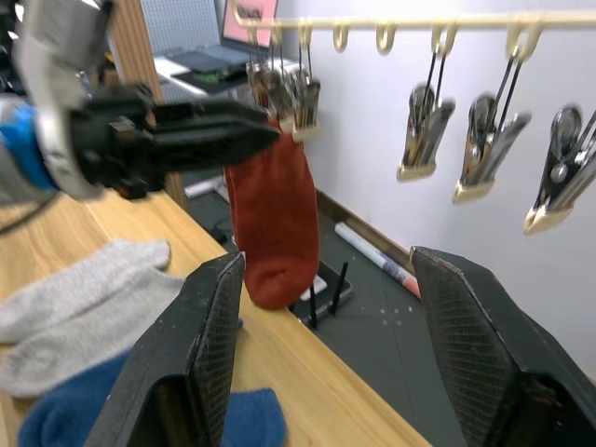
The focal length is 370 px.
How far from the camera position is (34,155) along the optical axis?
19.8cm

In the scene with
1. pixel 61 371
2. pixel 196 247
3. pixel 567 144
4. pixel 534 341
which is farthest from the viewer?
pixel 196 247

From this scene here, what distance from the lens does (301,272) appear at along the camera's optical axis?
381 mm

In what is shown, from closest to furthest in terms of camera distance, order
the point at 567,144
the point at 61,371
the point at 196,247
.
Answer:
the point at 567,144
the point at 61,371
the point at 196,247

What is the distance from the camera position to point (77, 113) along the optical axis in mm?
195

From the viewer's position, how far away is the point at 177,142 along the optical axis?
193mm

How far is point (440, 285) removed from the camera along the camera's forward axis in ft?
0.28

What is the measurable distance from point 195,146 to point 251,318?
0.22 m

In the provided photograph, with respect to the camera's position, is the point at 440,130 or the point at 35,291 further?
the point at 35,291

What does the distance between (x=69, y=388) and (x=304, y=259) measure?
9.18 inches

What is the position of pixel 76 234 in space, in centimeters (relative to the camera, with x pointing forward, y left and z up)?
(49.2, 30.0, -2.3)

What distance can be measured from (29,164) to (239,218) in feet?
0.58

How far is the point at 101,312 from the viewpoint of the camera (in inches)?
14.36

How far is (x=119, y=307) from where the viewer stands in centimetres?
37.0

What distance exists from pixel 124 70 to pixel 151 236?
24.1 cm

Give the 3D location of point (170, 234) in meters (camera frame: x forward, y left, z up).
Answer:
(0.478, 0.165, -0.022)

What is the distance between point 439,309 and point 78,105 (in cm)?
20.6

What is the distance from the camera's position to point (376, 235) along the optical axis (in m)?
1.30

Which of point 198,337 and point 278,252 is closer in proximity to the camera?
point 198,337

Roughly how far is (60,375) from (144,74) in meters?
0.42

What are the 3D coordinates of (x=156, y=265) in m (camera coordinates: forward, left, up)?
(0.419, 0.161, -0.056)

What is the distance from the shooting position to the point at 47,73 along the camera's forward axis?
18.4 centimetres
